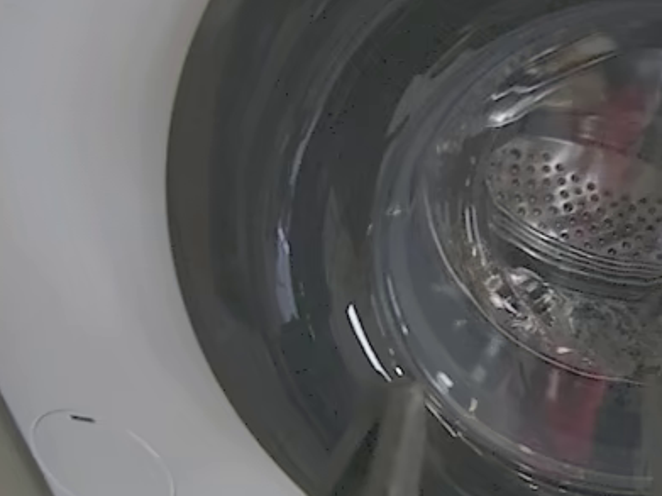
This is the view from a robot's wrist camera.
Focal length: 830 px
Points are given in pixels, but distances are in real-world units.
point-to-point distance the spot at (31, 425)–the spot at (347, 78) ... 402 millimetres
the spot at (156, 466) to the spot at (627, 471) straight line ... 338 millimetres
distance the spot at (258, 454) to the spot at (615, 354) ... 254 millimetres
the spot at (627, 471)/the spot at (347, 78) closer to camera ... the spot at (347, 78)
deeper object, the spot at (31, 425) vs the spot at (615, 354) ... the spot at (31, 425)
